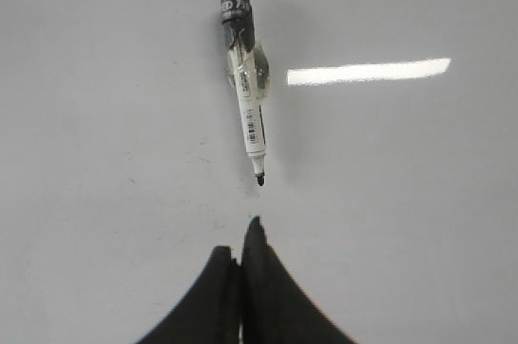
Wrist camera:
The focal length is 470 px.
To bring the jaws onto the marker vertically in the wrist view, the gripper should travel 18 millimeters up.
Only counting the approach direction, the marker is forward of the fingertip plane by 221 millimeters.
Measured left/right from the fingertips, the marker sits 4 millimeters to the right.
